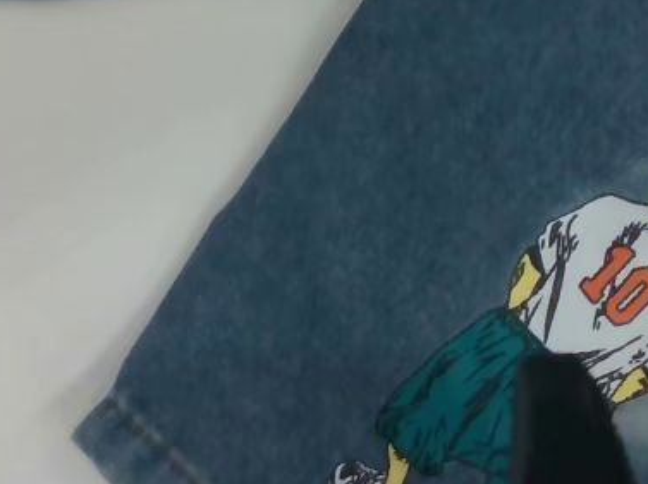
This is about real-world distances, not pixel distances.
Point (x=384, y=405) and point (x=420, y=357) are 0.02 m apart.
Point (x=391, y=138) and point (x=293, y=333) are 0.07 m apart.
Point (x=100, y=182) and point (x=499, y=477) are 0.16 m apart.
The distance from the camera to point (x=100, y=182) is 0.34 m.
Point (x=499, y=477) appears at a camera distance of 0.33 m.
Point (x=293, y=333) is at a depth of 0.33 m.
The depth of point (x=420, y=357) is 0.33 m.
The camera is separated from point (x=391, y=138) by 0.34 m.
